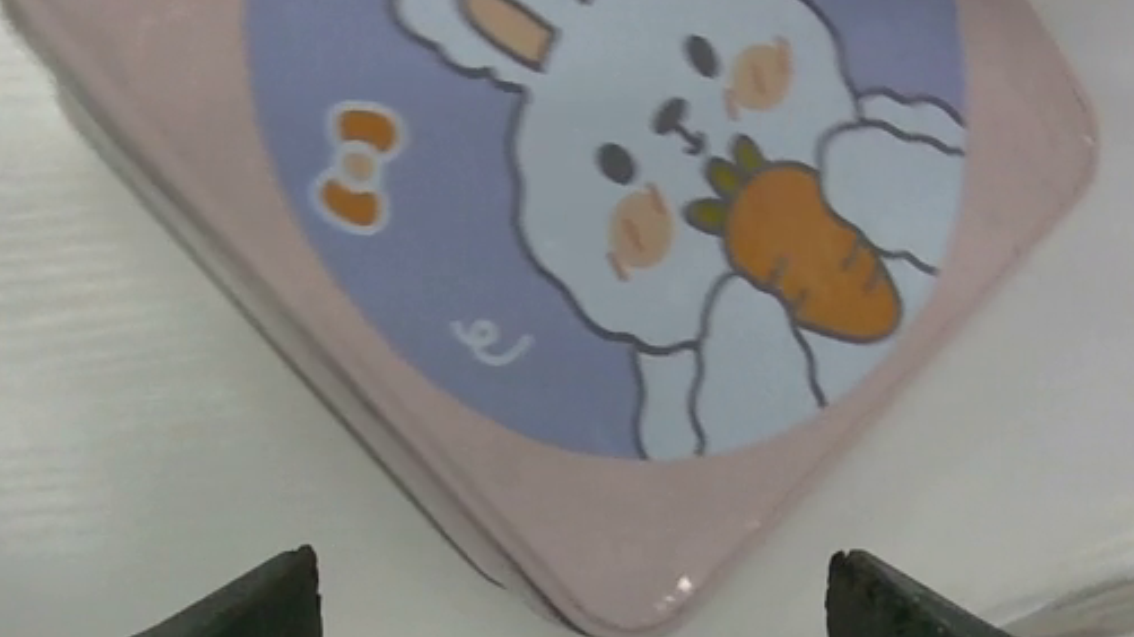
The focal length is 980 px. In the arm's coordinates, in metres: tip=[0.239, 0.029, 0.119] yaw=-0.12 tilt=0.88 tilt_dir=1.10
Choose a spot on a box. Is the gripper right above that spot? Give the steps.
Box: at (376, 321)
Spot straight below the gripper: (480, 526)
Gap right in the picture ≈ -0.020 m
Gap up in the picture ≈ 0.040 m
Picture right, in the arm's axes = (cos(yaw), sin(yaw)) = (cos(-0.12), sin(-0.12)) = (0.993, -0.120)
Picture up, in the arm's axes = (-sin(yaw), cos(yaw)) = (0.120, 0.993)
Move = gap right × picture right + gap up × picture up = -0.020 × (0.993, -0.120) + 0.040 × (0.120, 0.993) = (-0.015, 0.042) m
Goal = tip + move = (0.239, 0.029) + (-0.015, 0.042) = (0.224, 0.071) m
Length of the move = √((-0.015)² + 0.042²) = 0.045 m
Lined up (within 0.02 m)? 0.045 ≥ 0.02, so no
